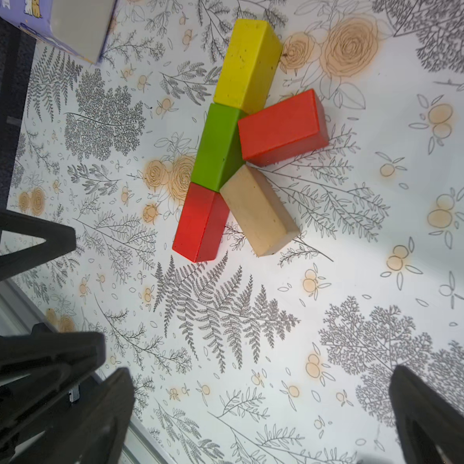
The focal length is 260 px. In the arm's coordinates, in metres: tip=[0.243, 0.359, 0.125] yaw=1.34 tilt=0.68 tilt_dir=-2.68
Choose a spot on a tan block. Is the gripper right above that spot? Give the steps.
Tan block: at (268, 226)
Spot straight below the gripper: (329, 309)
Offset right in the picture ≈ -0.037 m
Offset up in the picture ≈ 0.057 m
Picture right, in the arm's axes = (cos(yaw), sin(yaw)) = (cos(1.34), sin(1.34)) = (0.229, 0.973)
Picture up, in the arm's axes = (-sin(yaw), cos(yaw)) = (-0.973, 0.229)
Move = offset right * picture right + offset up * picture up = -0.037 * (0.229, 0.973) + 0.057 * (-0.973, 0.229) = (-0.064, -0.023) m
Goal = tip + move = (0.243, 0.359) + (-0.064, -0.023) = (0.179, 0.336) m
Length of the move = sqrt((-0.064)^2 + (-0.023)^2) = 0.068 m
Lined up (within 0.02 m)? 0.068 >= 0.02, so no
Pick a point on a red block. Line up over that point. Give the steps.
Red block: at (205, 211)
Spot straight below the gripper: (329, 309)
Offset right in the picture ≈ -0.093 m
Offset up in the picture ≈ 0.069 m
Picture right, in the arm's axes = (cos(yaw), sin(yaw)) = (cos(1.34), sin(1.34)) = (0.229, 0.973)
Picture up, in the arm's axes = (-sin(yaw), cos(yaw)) = (-0.973, 0.229)
Move = offset right * picture right + offset up * picture up = -0.093 * (0.229, 0.973) + 0.069 * (-0.973, 0.229) = (-0.088, -0.075) m
Goal = tip + move = (0.243, 0.359) + (-0.088, -0.075) = (0.155, 0.284) m
Length of the move = sqrt((-0.088)^2 + (-0.075)^2) = 0.116 m
Lined up to begin with (within 0.02 m)? 0.116 >= 0.02, so no
